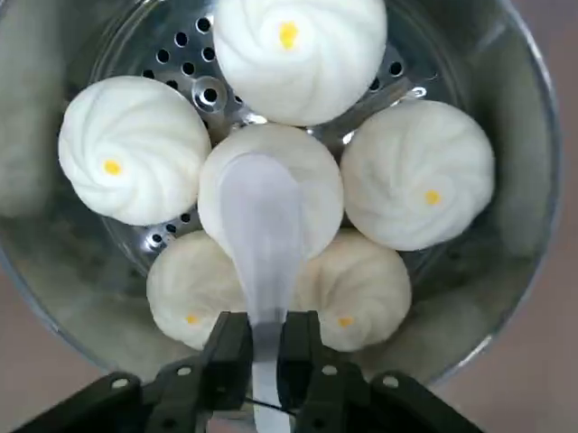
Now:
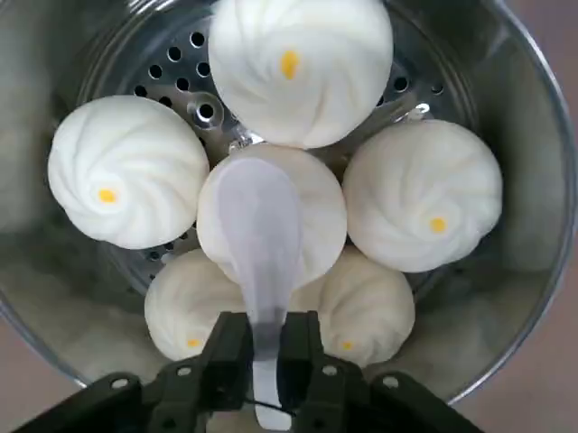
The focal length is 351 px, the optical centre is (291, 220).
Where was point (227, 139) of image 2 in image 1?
[229, 122]
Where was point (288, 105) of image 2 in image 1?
[286, 81]
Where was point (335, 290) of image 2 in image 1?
[332, 270]
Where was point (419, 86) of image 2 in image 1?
[413, 71]
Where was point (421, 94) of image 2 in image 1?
[415, 78]
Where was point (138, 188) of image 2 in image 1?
[142, 161]
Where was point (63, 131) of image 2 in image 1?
[74, 106]
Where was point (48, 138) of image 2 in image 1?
[60, 116]
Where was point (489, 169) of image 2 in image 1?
[481, 146]
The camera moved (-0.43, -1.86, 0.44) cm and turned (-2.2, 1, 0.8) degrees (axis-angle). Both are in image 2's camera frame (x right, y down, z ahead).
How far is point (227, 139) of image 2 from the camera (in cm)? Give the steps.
Same point in image 1: (229, 122)
Lens distortion: small
Without the rotation = (229, 122) rotated by (2.2, -1, -0.8) degrees = (220, 108)
Shift in y = 108 − 139 = -31 px
Pixels from centre = 108 − 220 = -112 px
Depth = (focal length × move down − pixels from centre × move ahead) / shift = (351 × (-1.86) − (-112) × 0.44) / (-31) = (-652.86 − (-49.28)) / (-31) = -603.58 / (-31) = 19.5 cm
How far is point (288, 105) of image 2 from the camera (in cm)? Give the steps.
Same point in image 1: (286, 81)
Lens distortion: small
Without the rotation = (286, 81) rotated by (2.2, -1, -0.8) degrees = (278, 65)
Shift in y = 65 − 105 = -40 px
Pixels from centre = 65 − 220 = -155 px
Depth = (focal length × move down − pixels from centre × move ahead) / shift = (351 × (-1.86) − (-155) × 0.44) / (-40) = (-652.86 − (-68.2)) / (-40) = -584.66 / (-40) = 14.6 cm
